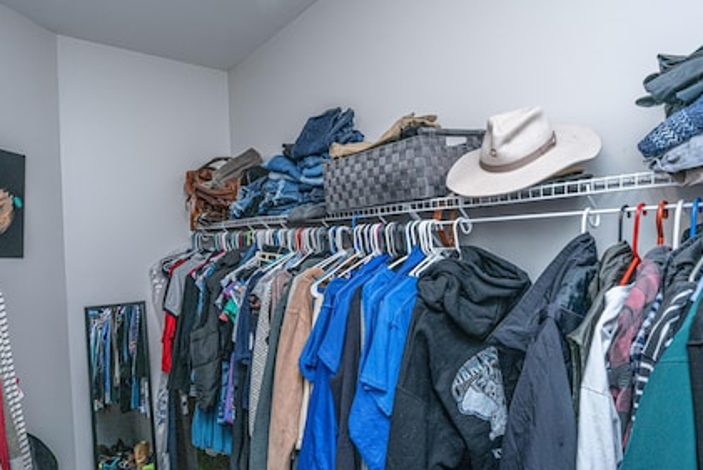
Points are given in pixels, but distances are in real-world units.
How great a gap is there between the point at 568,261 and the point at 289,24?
1858mm

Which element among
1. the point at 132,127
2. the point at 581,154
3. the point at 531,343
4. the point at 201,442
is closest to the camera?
the point at 531,343

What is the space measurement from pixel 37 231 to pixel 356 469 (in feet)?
6.00

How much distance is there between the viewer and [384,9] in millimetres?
1744

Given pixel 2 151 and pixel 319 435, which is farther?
pixel 2 151

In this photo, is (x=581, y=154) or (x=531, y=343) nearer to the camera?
(x=531, y=343)

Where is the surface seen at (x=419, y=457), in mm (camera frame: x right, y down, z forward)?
(148, 507, 995)

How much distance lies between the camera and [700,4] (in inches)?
42.0

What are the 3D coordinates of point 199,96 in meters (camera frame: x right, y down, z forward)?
(-0.97, -0.88, 2.64)

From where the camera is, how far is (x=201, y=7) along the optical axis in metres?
2.00

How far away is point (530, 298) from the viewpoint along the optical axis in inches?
40.3

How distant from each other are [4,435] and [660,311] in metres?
1.42

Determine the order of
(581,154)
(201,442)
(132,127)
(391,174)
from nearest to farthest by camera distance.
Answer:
(581,154) → (391,174) → (201,442) → (132,127)

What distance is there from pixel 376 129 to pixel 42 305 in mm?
1761

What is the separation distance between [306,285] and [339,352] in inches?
10.9

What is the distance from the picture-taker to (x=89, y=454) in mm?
2076

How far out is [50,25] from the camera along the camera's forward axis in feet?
6.59

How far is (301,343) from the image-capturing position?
1335 mm

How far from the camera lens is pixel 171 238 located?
247cm

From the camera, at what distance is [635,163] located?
3.83ft

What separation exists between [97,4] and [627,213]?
221 cm

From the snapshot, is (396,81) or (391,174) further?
(396,81)

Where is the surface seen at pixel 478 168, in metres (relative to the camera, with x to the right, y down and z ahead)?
(0.32, -0.18, 1.20)
